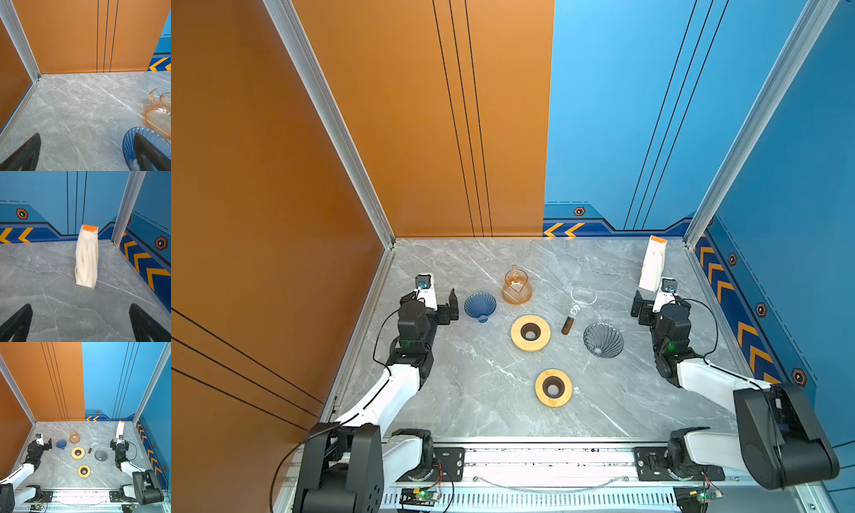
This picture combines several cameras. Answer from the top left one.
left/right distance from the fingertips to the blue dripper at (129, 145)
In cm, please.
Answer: right by 8.6 centimetres
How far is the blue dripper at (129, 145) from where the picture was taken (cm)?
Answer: 19.2 centimetres
